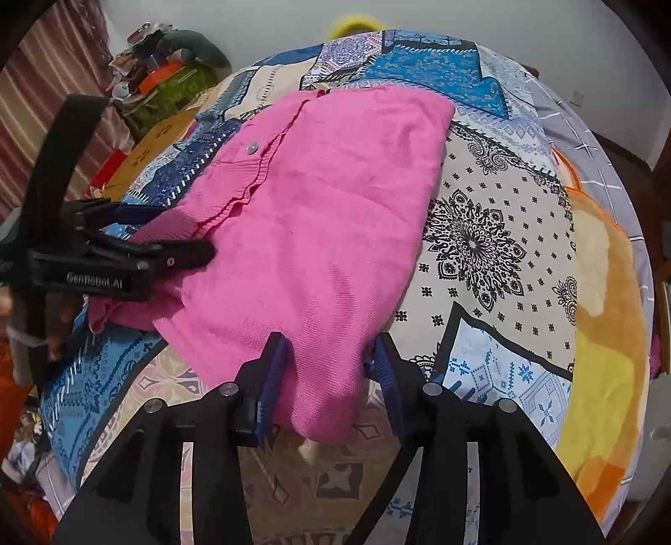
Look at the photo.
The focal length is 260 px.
distance camera to the point at [404, 62]: 37 cm
the point at [475, 225] distance to camera: 18 cm
the point at [313, 401] distance from lens: 10 cm
farther of the point at [309, 496] and the point at [186, 343]: The point at [186, 343]
